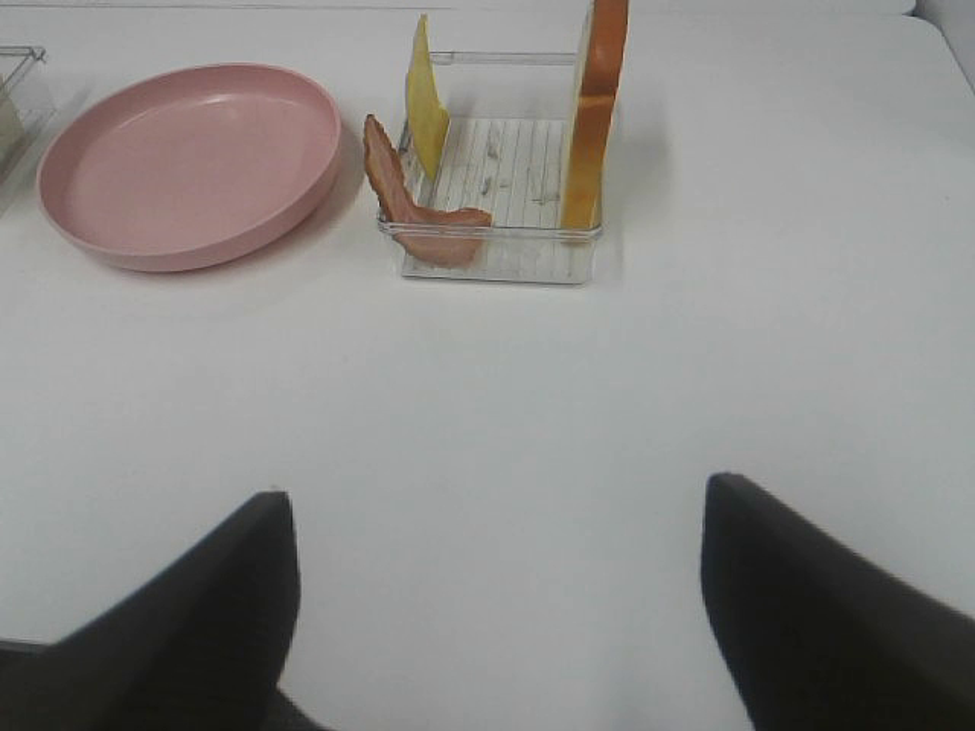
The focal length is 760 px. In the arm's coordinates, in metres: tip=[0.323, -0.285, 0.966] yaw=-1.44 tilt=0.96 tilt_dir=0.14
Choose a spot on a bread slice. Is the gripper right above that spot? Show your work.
Bread slice: pixel (604, 34)
Going straight down, the gripper lands: below the image
Error right in the image ≈ 0.068 m
Error up in the image ≈ 0.327 m
Image right, in the arm's axes = (cos(yaw), sin(yaw)) = (cos(-1.44), sin(-1.44)) = (0.130, -0.991)
Image up, in the arm's axes = (-sin(yaw), cos(yaw)) = (0.991, 0.130)
Move = error right × image right + error up × image up = 0.068 × (0.130, -0.991) + 0.327 × (0.991, 0.130) = (0.333, -0.025) m
Target = tip + move = (0.323, -0.285) + (0.333, -0.025) = (0.656, -0.310) m
Distance to move = √(0.333² + (-0.025)²) = 0.334 m
Lined up (within 0.02 m)? 0.334 ≥ 0.02, so no
